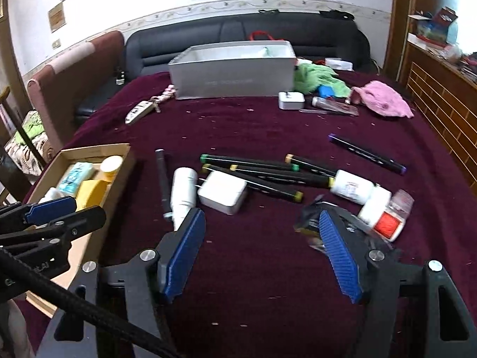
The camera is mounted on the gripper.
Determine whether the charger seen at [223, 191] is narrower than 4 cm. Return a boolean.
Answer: false
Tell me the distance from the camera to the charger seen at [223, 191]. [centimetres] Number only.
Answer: 26.6
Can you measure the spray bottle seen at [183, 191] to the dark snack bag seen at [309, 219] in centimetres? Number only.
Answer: 15.8
